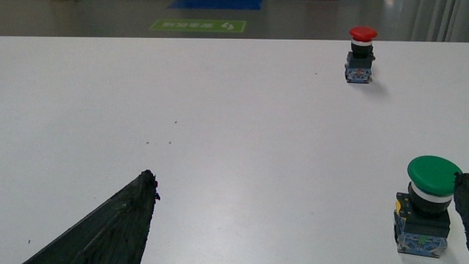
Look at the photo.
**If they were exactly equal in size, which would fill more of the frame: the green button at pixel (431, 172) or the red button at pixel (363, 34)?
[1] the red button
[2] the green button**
2

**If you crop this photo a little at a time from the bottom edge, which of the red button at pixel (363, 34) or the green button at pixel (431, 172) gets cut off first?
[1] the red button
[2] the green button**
2

